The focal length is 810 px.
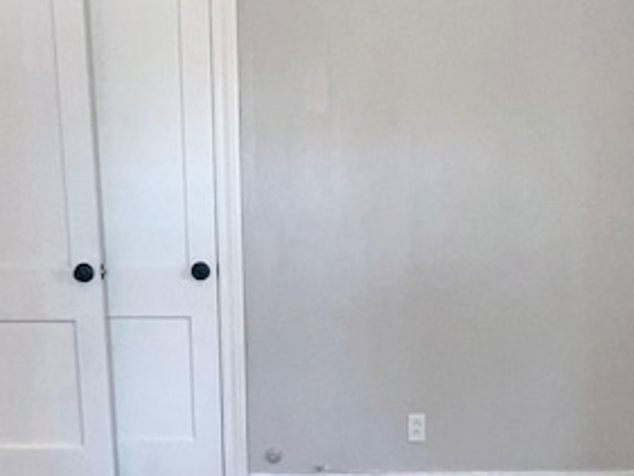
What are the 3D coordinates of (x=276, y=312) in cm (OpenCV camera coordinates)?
(-16, 31, 333)

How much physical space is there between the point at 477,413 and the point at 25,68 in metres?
2.22

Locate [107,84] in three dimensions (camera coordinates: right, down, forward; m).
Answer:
(-0.80, -0.58, 3.30)

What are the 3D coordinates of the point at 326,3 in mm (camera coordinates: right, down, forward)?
(44, -880, 3206)

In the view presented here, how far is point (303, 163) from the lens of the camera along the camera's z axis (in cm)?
328

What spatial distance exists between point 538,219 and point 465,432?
94 centimetres

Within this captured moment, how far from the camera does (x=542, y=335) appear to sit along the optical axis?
10.8 ft

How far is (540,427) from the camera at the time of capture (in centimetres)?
332

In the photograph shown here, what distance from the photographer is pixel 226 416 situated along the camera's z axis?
337cm

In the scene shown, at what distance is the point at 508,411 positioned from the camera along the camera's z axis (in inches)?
131

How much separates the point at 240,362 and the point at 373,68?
1.29 m

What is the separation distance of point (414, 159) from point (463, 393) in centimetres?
99

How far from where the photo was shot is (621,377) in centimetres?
328

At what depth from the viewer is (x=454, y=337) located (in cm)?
330

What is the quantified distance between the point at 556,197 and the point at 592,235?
0.22 metres

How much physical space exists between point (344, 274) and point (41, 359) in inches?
49.3

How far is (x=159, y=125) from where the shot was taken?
330 centimetres

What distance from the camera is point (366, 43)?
3.21m
